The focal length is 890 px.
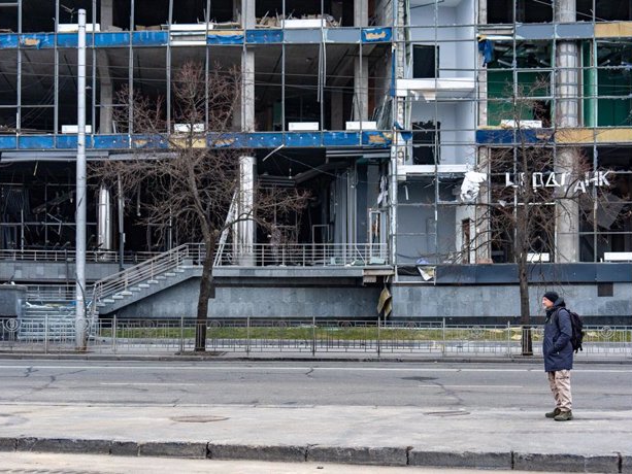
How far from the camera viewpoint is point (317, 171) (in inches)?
1783

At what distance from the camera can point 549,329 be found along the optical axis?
12.6 metres

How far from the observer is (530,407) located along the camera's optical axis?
14.9 m

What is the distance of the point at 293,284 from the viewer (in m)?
38.8

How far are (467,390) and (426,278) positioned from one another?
19.7m

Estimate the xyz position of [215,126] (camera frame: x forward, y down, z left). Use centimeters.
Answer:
(3844, -477, 430)

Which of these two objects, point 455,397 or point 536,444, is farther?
point 455,397

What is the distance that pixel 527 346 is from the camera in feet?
84.7

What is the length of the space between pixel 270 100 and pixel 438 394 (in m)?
33.8

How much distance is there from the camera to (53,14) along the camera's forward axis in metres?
47.4

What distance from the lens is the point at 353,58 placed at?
42675 mm

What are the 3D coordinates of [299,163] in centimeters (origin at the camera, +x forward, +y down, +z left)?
(4416, -364, 82)

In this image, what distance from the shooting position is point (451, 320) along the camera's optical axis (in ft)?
121

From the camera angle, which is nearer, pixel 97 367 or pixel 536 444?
pixel 536 444

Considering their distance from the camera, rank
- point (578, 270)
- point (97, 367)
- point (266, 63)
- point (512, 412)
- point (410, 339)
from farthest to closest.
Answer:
point (266, 63), point (578, 270), point (410, 339), point (97, 367), point (512, 412)

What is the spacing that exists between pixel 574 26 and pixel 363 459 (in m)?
32.0

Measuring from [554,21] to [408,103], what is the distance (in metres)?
7.28

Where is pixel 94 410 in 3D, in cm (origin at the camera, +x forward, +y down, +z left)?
(1378, 267, 341)

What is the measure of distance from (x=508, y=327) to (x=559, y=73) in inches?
654

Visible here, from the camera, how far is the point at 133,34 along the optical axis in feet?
133

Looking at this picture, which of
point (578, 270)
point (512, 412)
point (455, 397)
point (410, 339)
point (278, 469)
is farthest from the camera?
point (578, 270)

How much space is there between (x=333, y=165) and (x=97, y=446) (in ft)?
111

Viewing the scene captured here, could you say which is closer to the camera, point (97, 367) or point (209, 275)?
point (97, 367)
